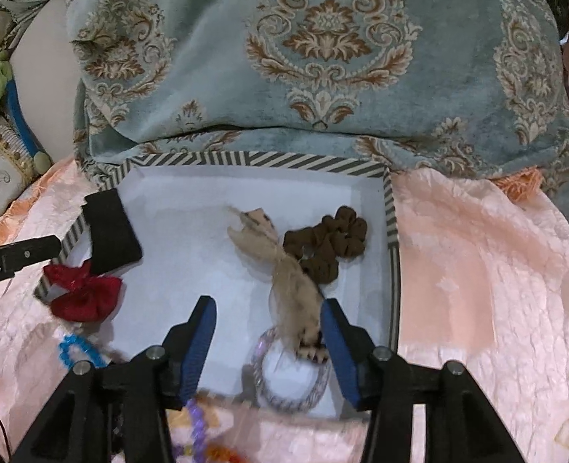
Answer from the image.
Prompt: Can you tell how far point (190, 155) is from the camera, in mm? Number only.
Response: 281

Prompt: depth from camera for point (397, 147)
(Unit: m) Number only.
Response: 0.252

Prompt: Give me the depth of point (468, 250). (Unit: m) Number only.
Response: 0.204

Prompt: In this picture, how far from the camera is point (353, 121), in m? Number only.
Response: 0.271

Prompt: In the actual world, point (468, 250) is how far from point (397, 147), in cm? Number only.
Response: 13.1

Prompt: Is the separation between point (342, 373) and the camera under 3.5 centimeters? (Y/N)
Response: N

